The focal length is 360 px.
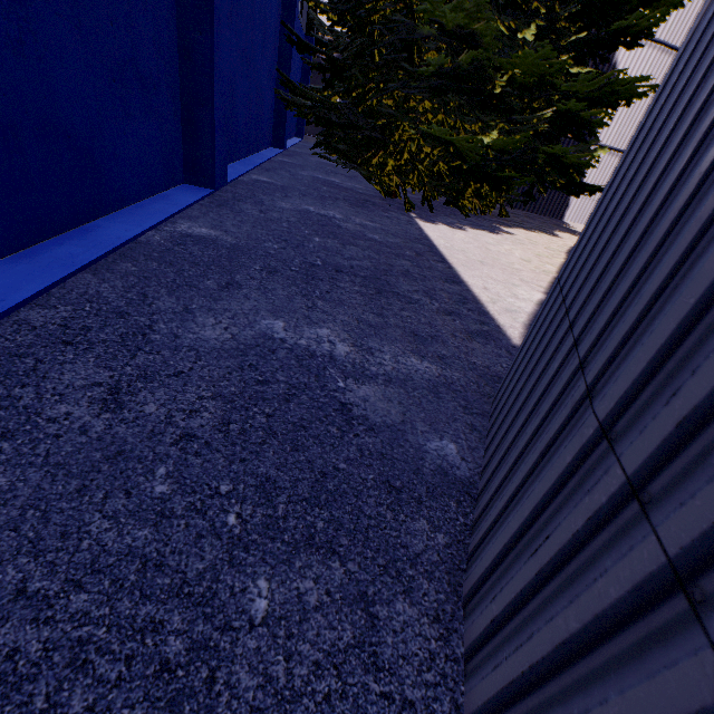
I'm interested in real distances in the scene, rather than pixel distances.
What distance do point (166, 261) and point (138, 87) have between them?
2.60 metres

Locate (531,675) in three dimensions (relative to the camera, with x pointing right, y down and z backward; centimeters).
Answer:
(43, 79, -88)

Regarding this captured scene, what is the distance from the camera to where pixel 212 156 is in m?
5.96

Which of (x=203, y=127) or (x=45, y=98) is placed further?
(x=203, y=127)

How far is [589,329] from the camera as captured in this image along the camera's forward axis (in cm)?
127

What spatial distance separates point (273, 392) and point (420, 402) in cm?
99

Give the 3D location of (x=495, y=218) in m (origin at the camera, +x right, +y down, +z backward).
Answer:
(4.37, -4.37, -11.23)

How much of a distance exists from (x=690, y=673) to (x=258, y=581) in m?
1.24

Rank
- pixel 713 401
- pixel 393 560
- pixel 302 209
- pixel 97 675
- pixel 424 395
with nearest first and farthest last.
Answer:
pixel 713 401
pixel 97 675
pixel 393 560
pixel 424 395
pixel 302 209

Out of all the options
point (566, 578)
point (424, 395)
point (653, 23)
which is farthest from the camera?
point (653, 23)

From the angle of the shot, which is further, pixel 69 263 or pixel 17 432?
pixel 69 263

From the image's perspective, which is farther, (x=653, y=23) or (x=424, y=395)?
(x=653, y=23)

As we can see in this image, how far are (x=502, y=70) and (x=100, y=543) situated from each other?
1022 centimetres

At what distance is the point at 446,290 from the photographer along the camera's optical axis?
178 inches

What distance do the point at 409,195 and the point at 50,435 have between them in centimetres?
1156

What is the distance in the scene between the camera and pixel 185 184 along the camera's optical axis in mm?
6113

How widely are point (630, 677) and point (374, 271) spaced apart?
14.0 feet

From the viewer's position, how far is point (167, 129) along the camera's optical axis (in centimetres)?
525

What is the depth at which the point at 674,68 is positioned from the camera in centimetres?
157

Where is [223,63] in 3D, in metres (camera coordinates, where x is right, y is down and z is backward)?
(-2.14, -4.72, -5.73)

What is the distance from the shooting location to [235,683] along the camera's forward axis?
1.10 m

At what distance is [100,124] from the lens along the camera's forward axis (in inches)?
147

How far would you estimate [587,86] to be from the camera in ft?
27.7
